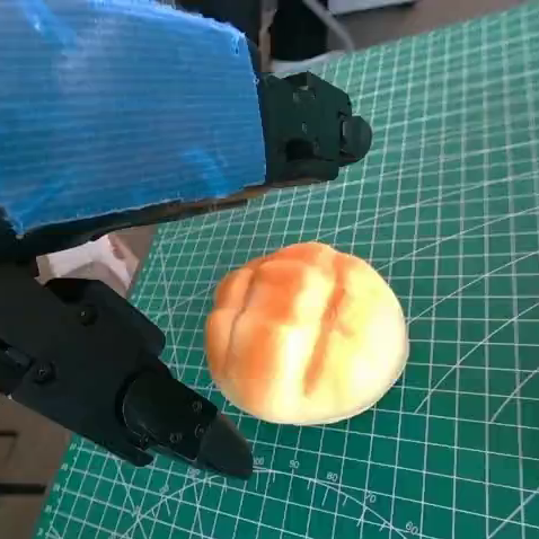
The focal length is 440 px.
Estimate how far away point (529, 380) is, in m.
0.152
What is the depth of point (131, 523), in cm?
19.1
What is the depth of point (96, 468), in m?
0.214
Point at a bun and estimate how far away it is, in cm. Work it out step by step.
Location: (305, 332)
Edges: (209, 372), (398, 302)
Apparent size = sqrt((398 - 209)^2 + (372 - 302)^2) = 202 px
True size ≈ 7.5 cm
Depth = focal length * true size / apparent size = 440 * 7.5 / 202 = 16.3 cm
